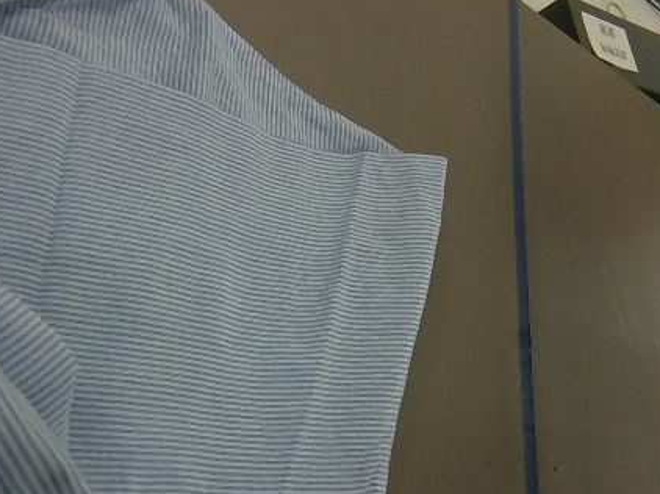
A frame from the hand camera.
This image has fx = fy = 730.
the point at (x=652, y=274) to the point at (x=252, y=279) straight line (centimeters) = 36.3
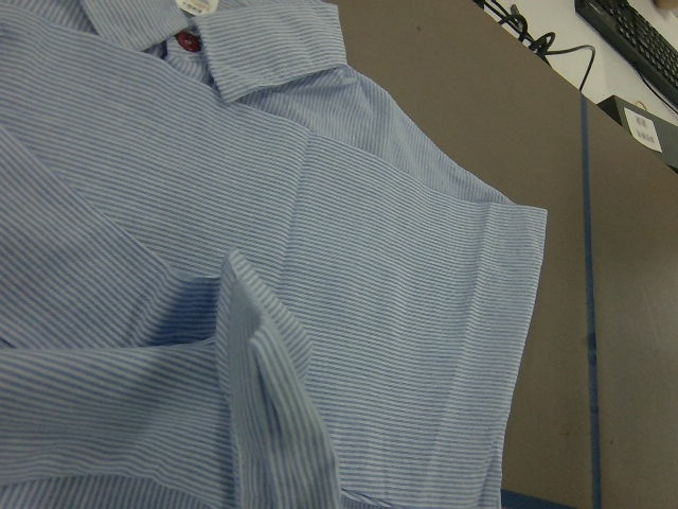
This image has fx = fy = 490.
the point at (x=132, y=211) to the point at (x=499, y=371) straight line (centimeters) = 22.8
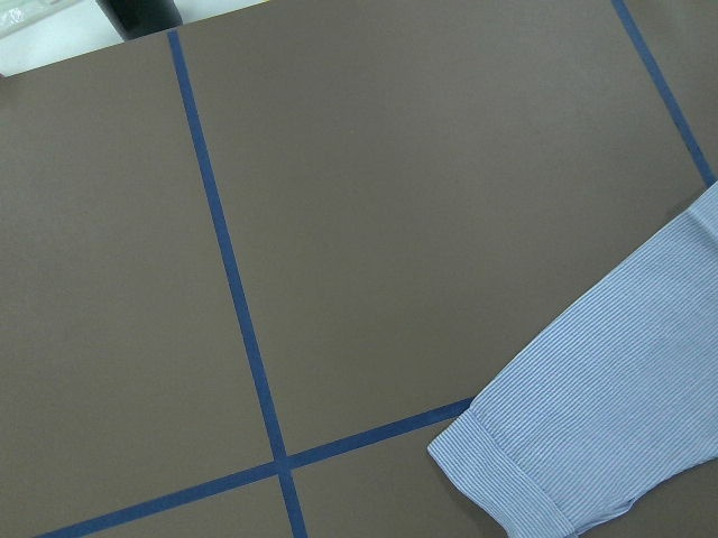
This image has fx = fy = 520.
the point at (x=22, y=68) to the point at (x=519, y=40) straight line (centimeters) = 47.1
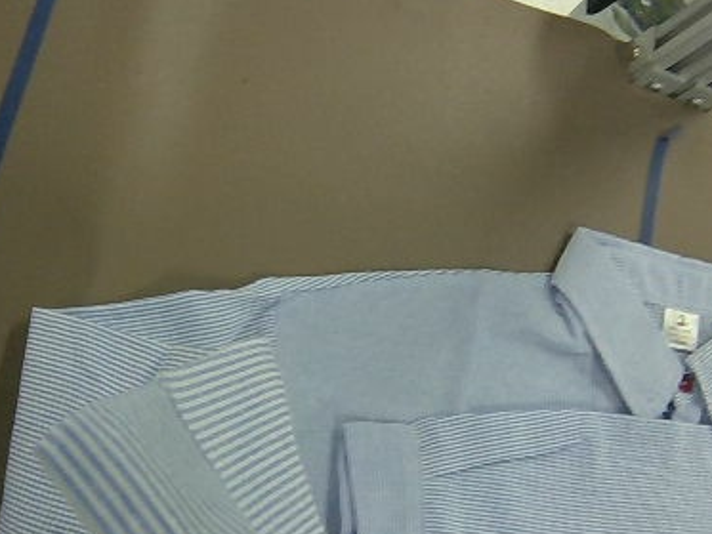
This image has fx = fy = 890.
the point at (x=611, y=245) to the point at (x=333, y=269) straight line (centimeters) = 18.7
